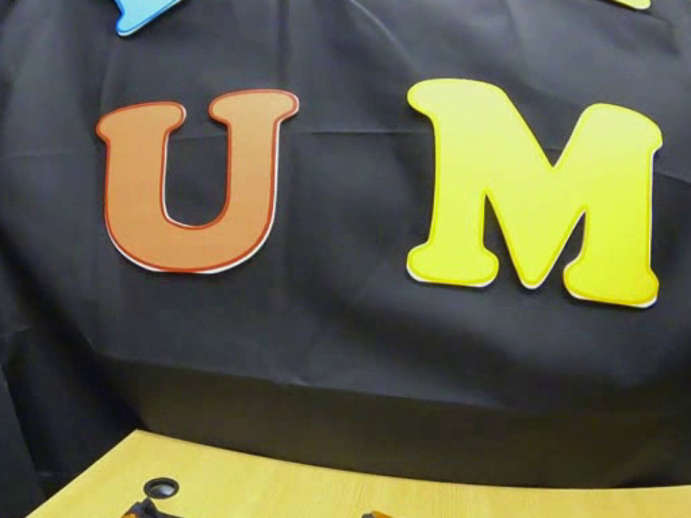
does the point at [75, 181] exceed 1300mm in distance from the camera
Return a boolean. false
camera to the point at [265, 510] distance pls approximately 48.7cm
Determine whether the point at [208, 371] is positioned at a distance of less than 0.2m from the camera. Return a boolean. false
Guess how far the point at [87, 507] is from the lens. approximately 43.5cm
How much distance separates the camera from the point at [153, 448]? approximately 61.1cm
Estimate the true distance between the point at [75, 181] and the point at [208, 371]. approximately 42.2cm
